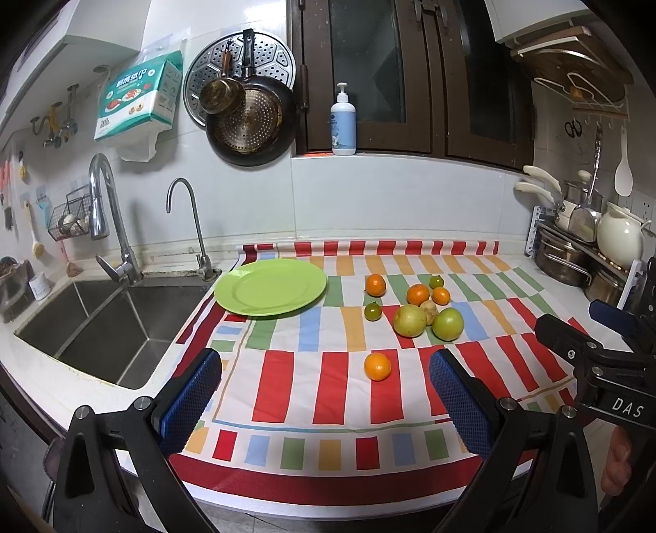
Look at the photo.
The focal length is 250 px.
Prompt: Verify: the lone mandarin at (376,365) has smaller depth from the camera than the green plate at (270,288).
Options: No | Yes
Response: Yes

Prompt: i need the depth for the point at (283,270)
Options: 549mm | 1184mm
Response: 549mm

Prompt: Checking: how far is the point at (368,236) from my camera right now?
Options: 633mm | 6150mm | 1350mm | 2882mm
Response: 633mm

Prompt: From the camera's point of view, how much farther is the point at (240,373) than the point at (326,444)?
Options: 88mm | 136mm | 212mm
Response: 88mm

